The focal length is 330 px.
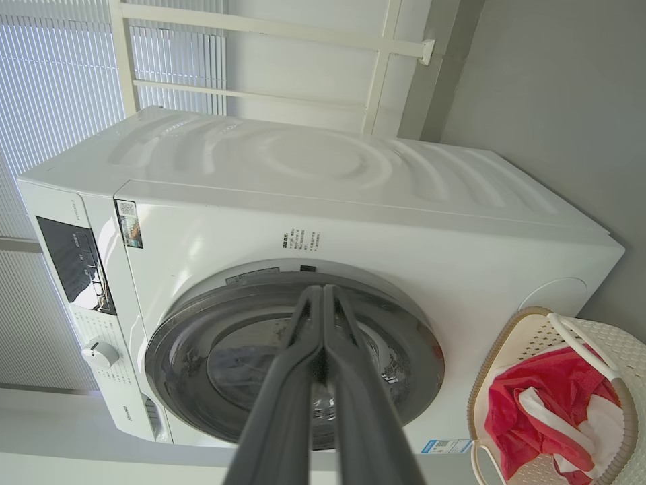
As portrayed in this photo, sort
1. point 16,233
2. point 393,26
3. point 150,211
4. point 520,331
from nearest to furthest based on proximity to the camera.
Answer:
point 150,211 → point 520,331 → point 393,26 → point 16,233

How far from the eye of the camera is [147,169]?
453mm

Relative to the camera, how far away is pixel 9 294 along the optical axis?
4.904 feet

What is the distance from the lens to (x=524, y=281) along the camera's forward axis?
0.47 m

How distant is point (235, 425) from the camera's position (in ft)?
1.98

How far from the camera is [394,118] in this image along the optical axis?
1.20 meters

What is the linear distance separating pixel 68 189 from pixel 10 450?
203.3 centimetres

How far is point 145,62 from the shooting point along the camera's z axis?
1067mm

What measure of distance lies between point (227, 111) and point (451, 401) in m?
1.10

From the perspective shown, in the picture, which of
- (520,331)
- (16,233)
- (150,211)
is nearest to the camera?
(150,211)

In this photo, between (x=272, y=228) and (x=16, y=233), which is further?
(x=16, y=233)

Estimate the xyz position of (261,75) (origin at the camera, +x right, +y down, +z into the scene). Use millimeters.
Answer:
(-211, -568, 1113)

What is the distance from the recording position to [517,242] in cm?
43.3

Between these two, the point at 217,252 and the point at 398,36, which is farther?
the point at 398,36

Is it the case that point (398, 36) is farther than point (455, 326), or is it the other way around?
point (398, 36)

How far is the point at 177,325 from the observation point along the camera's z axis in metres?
0.42

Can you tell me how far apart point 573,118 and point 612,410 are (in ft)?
1.50

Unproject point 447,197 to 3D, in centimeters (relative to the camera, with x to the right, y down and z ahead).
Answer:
(18.8, -6.9, 51.0)

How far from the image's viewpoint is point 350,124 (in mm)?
1210

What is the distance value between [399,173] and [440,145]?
10.00 inches

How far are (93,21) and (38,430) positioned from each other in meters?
1.97

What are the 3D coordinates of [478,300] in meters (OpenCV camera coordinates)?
(0.224, 0.083, 0.486)

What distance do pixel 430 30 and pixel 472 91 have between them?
281mm
